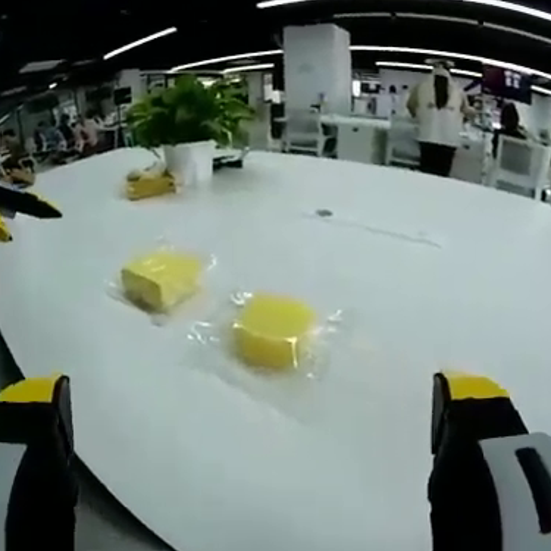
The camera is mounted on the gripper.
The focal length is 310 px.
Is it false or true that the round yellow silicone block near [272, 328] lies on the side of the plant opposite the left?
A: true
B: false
A
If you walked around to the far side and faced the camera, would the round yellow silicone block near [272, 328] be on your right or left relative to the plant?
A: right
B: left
B
